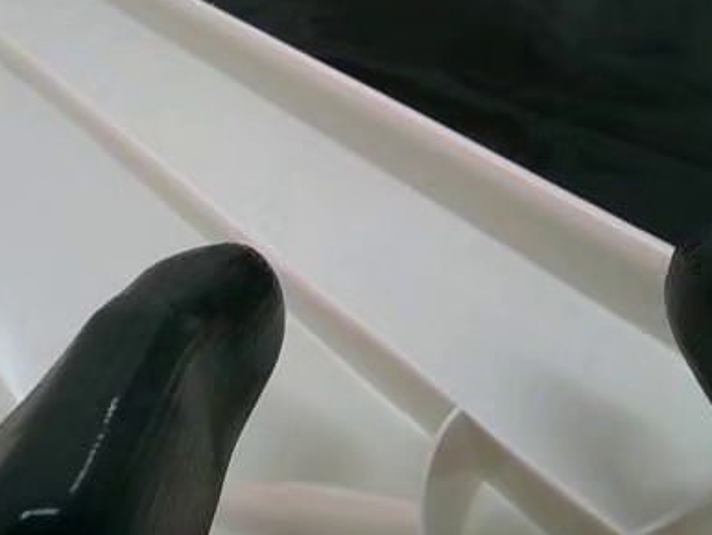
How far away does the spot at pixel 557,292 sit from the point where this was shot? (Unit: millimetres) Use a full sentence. The spot at pixel 557,292 appears at a camera distance of 164mm.
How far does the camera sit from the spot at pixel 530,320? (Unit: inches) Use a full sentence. The distance from the camera to the spot at pixel 530,320 is 6.3in.
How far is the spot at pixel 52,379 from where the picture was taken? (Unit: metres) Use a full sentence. The spot at pixel 52,379 lies at roughly 0.070m from the camera.
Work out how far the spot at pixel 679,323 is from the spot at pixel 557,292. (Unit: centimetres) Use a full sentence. The 3D distance between the spot at pixel 679,323 and the spot at pixel 557,292 comes to 6.8cm.
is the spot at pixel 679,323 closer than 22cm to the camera yes
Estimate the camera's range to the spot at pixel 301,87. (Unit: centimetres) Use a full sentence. From the viewpoint of this photo, the spot at pixel 301,87 is 22.2cm away.
